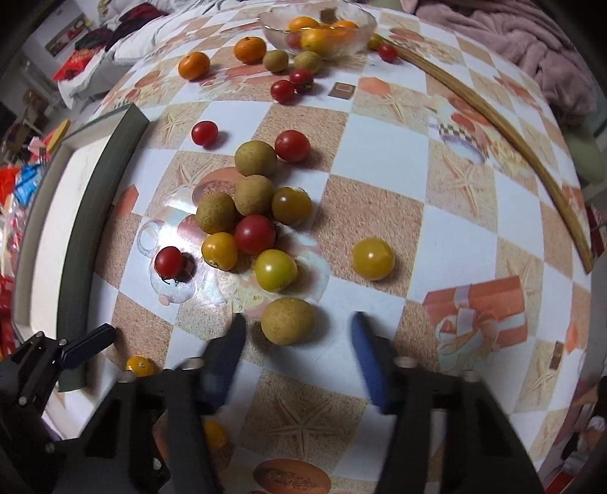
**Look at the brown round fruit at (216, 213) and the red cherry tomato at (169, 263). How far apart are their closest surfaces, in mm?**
21

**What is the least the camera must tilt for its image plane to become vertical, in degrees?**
74

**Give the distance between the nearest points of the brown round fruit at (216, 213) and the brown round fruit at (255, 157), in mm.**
17

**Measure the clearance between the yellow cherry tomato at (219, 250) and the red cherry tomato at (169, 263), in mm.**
18

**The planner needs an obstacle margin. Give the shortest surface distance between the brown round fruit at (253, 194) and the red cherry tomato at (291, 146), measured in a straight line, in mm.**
20

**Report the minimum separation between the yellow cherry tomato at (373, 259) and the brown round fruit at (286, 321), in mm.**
29

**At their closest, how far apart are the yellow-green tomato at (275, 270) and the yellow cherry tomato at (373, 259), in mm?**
29

